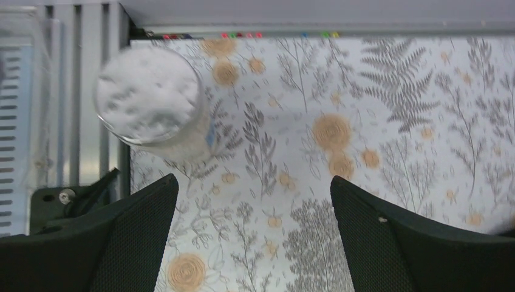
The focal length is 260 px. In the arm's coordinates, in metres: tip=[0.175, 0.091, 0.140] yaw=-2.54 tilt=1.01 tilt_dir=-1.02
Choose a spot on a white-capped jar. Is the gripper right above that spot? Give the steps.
White-capped jar: pixel (150, 100)
Going straight down, the gripper lands at: (246, 183)
Error right in the picture: about -0.057 m
Error up in the picture: about 0.043 m
Picture right, in the arm's axes = (cos(yaw), sin(yaw)) = (cos(-2.54), sin(-2.54)) = (-0.824, -0.566)
Picture up, in the arm's axes = (-sin(yaw), cos(yaw)) = (0.566, -0.824)
Move = error right * picture right + error up * picture up = -0.057 * (-0.824, -0.566) + 0.043 * (0.566, -0.824) = (0.071, -0.003) m
Target = tip + move = (0.175, 0.091) + (0.071, -0.003) = (0.246, 0.088) m
Length of the move = sqrt(0.071^2 + (-0.003)^2) = 0.071 m
Lined up (within 0.02 m)? 0.071 >= 0.02, so no
